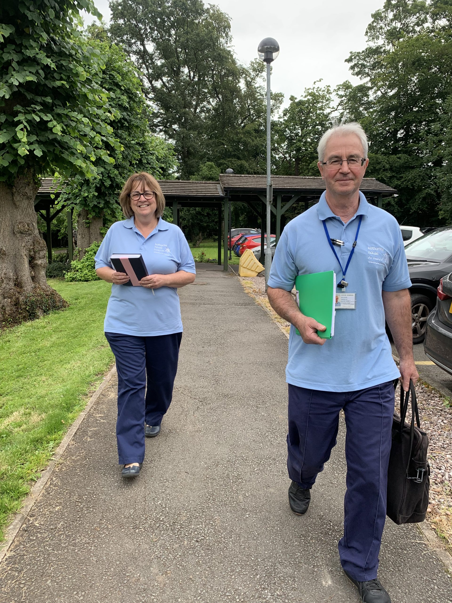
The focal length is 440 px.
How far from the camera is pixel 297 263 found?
2.30 metres

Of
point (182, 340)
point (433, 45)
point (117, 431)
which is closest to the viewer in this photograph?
point (117, 431)

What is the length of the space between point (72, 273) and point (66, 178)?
7952 millimetres

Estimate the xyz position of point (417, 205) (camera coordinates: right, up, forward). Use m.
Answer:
(13.40, 6.69, 30.78)

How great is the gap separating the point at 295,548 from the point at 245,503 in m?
0.50

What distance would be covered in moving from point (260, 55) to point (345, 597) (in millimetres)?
10904

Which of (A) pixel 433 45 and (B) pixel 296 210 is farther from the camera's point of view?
(B) pixel 296 210

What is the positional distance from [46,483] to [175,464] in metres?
0.91

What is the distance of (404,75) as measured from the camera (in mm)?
31938

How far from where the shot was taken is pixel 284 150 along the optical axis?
44656mm

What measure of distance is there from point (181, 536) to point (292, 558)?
640mm

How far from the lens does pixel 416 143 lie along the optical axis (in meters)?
33.2

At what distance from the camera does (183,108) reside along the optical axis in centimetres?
4281

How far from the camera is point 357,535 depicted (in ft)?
7.04

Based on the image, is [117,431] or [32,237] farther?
[32,237]

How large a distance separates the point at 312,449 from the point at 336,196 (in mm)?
1352

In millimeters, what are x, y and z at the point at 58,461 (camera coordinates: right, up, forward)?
(-1282, -1219, 3354)

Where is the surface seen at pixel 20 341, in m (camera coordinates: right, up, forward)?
(-3.45, -0.67, 7.37)

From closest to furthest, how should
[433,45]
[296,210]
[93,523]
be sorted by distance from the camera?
[93,523] → [433,45] → [296,210]

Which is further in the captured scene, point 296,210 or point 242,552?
point 296,210

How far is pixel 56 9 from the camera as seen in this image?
7.19 meters

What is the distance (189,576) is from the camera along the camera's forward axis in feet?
7.40

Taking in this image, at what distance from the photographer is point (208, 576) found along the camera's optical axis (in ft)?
7.39
